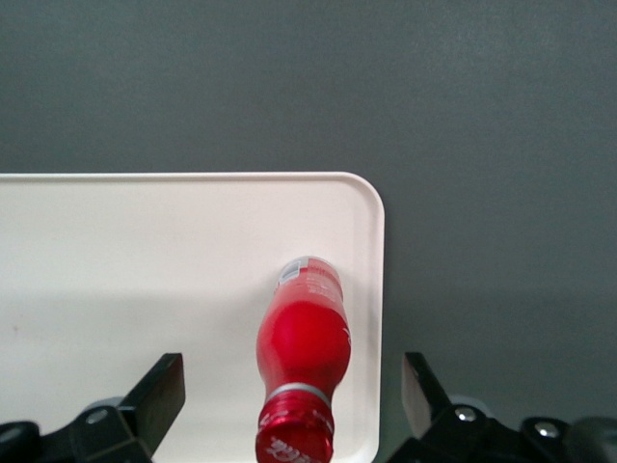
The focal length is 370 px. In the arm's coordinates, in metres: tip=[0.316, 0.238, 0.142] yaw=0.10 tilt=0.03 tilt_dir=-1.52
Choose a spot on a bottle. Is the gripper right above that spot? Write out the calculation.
Bottle: at (303, 338)
Spot straight below the gripper: (292, 337)
Offset right in the image ~ 0.005 m
Offset up in the image ~ 0.000 m
Image right, in the arm's axes = (cos(yaw), sin(yaw)) = (cos(0.10), sin(0.10)) = (0.995, 0.100)
Image up, in the arm's axes = (-sin(yaw), cos(yaw)) = (-0.100, 0.995)
Move = offset right * image right + offset up * image up = 0.005 * (0.995, 0.100) + 0.000 * (-0.100, 0.995) = (0.005, 0.001) m
Goal = tip + move = (0.316, 0.238) + (0.005, 0.001) = (0.321, 0.239) m
Distance to move = sqrt(0.005**2 + 0.001**2) = 0.005 m
Lined up (within 0.02 m)? 0.005 < 0.02, so yes
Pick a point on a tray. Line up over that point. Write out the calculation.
Tray: at (127, 269)
Spot straight below the gripper: (292, 337)
Offset right in the image ~ -0.145 m
Offset up in the image ~ 0.001 m
Image right, in the arm's axes = (cos(yaw), sin(yaw)) = (cos(0.10), sin(0.10)) = (0.995, 0.100)
Image up, in the arm's axes = (-sin(yaw), cos(yaw)) = (-0.100, 0.995)
Move = offset right * image right + offset up * image up = -0.145 * (0.995, 0.100) + 0.001 * (-0.100, 0.995) = (-0.144, -0.014) m
Goal = tip + move = (0.316, 0.238) + (-0.144, -0.014) = (0.172, 0.224) m
Distance to move = sqrt((-0.144)**2 + (-0.014)**2) = 0.145 m
Lined up already (within 0.02 m)? 0.145 >= 0.02, so no
